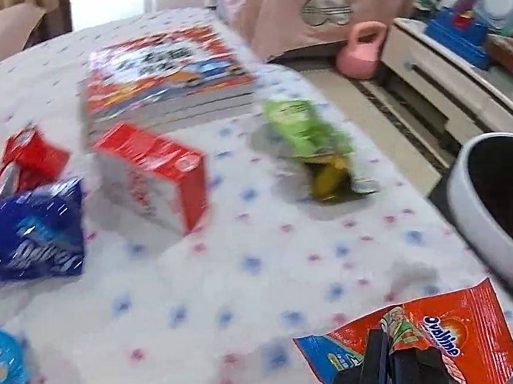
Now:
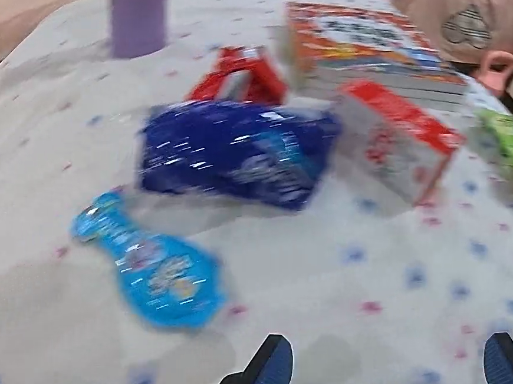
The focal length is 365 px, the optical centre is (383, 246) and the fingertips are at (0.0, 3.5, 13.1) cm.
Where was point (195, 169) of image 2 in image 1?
out of view
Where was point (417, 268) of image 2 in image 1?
[181, 304]
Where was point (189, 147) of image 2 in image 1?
out of view
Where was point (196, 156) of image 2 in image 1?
out of view
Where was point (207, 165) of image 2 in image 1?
out of view
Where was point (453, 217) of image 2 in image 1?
[224, 235]
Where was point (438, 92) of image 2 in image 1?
[221, 101]
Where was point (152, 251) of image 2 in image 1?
out of view
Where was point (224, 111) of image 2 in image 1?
out of view
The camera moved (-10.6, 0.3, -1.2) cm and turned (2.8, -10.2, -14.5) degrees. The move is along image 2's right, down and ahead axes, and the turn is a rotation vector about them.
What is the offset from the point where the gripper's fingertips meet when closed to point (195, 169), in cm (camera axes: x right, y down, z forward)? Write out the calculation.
Match in image 1: out of view, so can't triangulate
Depth by eye ~ 15.5 cm
Right of the camera ~ -9.0 cm
Down from the camera ~ -3.7 cm
Offset = (right, down, depth) - fingertips = (-9.0, -3.7, 15.5) - (0.0, 3.5, 13.1) = (-9.0, -7.2, 2.4) cm
Would closing now pinch that exact spot? no
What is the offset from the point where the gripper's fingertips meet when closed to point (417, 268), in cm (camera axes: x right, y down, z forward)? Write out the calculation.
Match in image 1: (181, 304)
Lens distortion: too large to triangulate
Depth by eye ~ 20.8 cm
Right of the camera = (x - centre x) * depth / focal length = (417 - 383) * 20.8 / 365 = 1.9 cm
Down from the camera = (y - centre y) * depth / focal length = (268 - 246) * 20.8 / 365 = 1.3 cm
Offset = (right, down, depth) - fingertips = (1.9, 1.3, 20.8) - (0.0, 3.5, 13.1) = (1.9, -2.2, 7.7) cm
Would closing now pinch that exact spot? no
